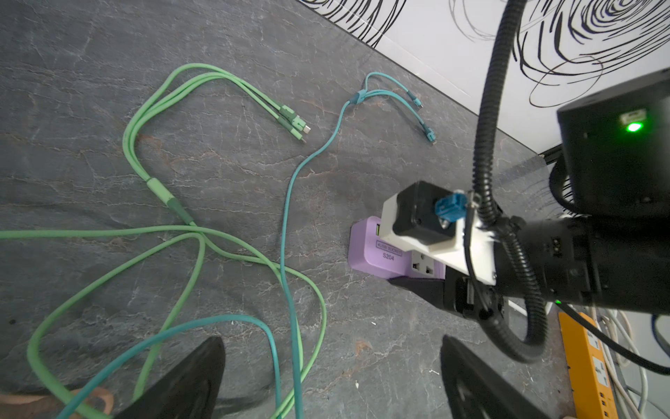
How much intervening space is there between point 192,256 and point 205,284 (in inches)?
0.93

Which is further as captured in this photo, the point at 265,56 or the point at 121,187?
the point at 265,56

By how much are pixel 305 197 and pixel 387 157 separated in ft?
0.488

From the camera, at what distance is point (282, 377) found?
0.188m

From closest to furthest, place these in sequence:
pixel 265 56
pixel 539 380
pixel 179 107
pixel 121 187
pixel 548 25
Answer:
pixel 121 187, pixel 179 107, pixel 265 56, pixel 539 380, pixel 548 25

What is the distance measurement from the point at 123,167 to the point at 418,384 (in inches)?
12.92

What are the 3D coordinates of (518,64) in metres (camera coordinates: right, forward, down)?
(0.378, 0.475, -0.282)

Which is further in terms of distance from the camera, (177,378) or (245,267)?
(245,267)

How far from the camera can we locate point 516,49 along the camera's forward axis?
0.452m

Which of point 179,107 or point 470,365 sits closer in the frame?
point 470,365

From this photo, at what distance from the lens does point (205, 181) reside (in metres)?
0.208

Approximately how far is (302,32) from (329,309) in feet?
1.137

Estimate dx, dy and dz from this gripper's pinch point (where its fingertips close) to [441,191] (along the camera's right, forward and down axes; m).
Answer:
(0.074, 0.064, -0.064)

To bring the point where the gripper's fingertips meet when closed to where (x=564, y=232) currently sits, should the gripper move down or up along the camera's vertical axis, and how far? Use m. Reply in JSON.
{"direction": "up", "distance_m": 0.039}

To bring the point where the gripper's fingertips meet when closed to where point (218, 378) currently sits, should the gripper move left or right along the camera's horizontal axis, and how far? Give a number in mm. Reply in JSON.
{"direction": "left", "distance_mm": 43}

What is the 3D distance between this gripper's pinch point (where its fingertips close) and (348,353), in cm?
14.6

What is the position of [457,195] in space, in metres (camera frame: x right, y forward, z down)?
(0.078, 0.146, -0.010)

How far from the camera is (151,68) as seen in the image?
0.216 m

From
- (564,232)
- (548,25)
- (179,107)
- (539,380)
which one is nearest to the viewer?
(564,232)

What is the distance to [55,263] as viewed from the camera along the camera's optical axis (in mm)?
148

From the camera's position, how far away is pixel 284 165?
25.1 cm

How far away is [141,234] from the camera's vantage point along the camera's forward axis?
174mm

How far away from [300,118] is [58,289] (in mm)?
243

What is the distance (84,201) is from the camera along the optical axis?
16.5cm

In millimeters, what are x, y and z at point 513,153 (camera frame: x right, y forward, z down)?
(436, 562, -133)

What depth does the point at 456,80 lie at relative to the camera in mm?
506

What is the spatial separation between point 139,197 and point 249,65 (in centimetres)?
18.2
